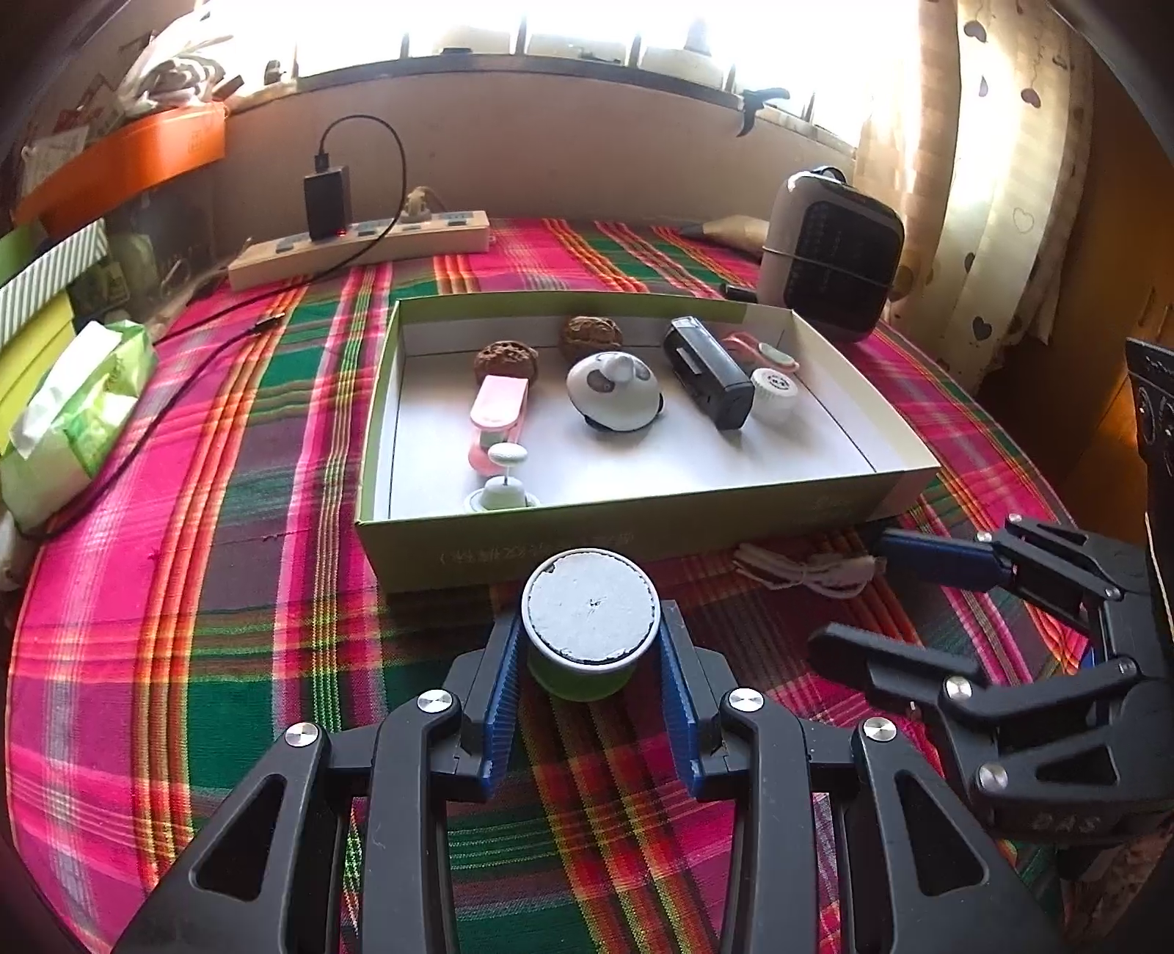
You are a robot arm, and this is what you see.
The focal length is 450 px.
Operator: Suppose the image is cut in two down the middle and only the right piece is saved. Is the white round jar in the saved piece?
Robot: yes
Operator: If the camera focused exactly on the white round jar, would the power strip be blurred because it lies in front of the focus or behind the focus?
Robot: behind the focus
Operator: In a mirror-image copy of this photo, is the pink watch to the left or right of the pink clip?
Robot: left
